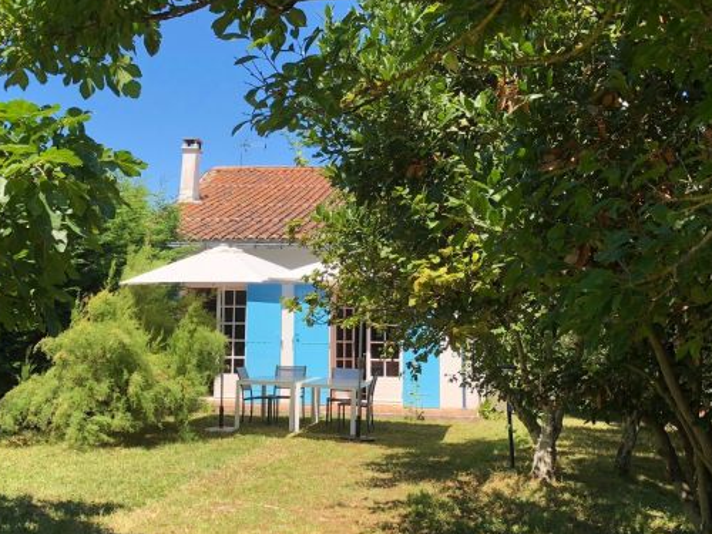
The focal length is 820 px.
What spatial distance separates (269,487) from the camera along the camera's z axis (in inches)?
332

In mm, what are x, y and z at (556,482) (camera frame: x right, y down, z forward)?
(2077, 2230, 8739)

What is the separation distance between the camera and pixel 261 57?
269 centimetres

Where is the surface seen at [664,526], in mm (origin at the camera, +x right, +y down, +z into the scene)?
(2543, 2134, 6994)

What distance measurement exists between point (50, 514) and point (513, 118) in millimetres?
5437

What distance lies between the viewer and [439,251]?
18.4ft

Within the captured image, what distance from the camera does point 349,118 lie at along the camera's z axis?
18.5ft

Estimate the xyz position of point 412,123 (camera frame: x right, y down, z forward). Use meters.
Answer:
(0.37, -0.96, 5.42)

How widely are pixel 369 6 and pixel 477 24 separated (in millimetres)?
3634

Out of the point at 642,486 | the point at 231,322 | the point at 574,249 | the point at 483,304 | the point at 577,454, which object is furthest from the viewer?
the point at 231,322

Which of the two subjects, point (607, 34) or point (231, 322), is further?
point (231, 322)

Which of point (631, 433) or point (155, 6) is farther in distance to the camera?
point (631, 433)

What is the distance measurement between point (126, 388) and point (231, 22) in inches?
356

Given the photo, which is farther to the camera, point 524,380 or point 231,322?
point 231,322

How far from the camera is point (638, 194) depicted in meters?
3.92

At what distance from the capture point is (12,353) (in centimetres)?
1263

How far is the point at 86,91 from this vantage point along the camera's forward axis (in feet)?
11.4

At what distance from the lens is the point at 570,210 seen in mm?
3423

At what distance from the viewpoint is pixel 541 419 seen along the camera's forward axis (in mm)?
8841

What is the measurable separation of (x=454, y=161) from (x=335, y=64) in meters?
2.29

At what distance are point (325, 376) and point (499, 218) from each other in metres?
12.2

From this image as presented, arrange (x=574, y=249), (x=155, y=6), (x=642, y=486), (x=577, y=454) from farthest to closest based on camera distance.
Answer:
(x=577, y=454), (x=642, y=486), (x=574, y=249), (x=155, y=6)

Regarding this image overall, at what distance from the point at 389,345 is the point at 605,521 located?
8.44 feet
